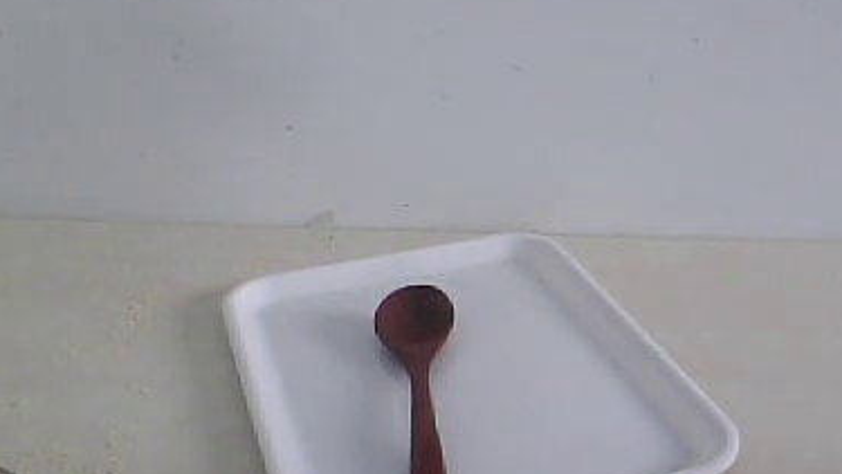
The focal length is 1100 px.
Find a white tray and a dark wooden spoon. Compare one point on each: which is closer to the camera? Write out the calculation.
White tray: at (566, 416), depth ≈ 51.7 cm
Dark wooden spoon: at (418, 315), depth ≈ 57.4 cm
Depths: 51.7 < 57.4
Closer: white tray
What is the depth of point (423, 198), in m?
0.696
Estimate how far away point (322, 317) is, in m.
0.602
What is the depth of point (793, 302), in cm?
61.8
